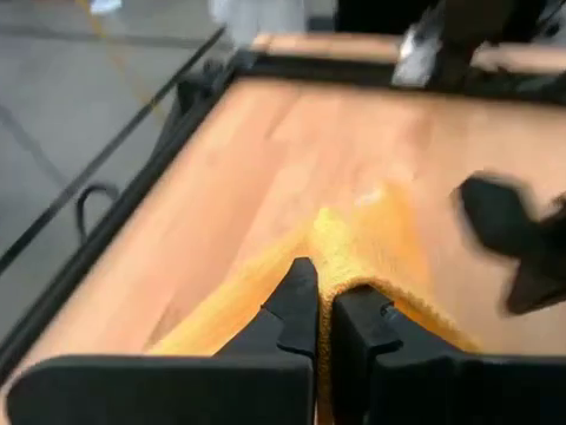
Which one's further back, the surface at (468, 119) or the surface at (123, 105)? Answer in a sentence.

When the surface at (468, 119) and the surface at (123, 105) are compared by camera distance, the farther is the surface at (123, 105).

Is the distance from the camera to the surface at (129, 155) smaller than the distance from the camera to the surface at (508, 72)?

no

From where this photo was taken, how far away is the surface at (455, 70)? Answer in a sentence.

The surface at (455, 70) has a depth from the camera of 0.591 m.

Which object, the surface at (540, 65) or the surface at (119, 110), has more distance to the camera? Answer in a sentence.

Of the pair the surface at (540, 65) and the surface at (119, 110), the one farther out is the surface at (119, 110).

